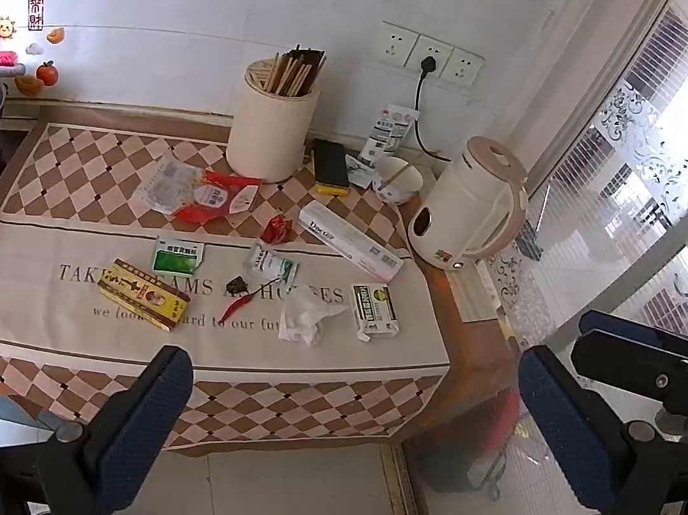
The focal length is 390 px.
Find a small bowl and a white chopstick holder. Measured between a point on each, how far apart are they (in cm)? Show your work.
Small bowl: pixel (403, 182), depth ≈ 81.4 cm
White chopstick holder: pixel (271, 132), depth ≈ 65.3 cm
Gap in the image plane ≈ 25.9 cm
Depth gap = 81.4 - 65.3 = 16.1 cm
Total distance = sqrt(gap in the image plane^2 + depth gap^2) = sqrt(25.9^2 + 16.1^2) = 30.5 cm
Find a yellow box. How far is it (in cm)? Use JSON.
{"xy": [144, 294], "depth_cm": 48.1}
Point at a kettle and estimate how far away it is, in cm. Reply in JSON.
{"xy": [470, 208], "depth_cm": 65.0}
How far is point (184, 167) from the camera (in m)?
0.688
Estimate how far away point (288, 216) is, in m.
0.700
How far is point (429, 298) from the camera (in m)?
0.685
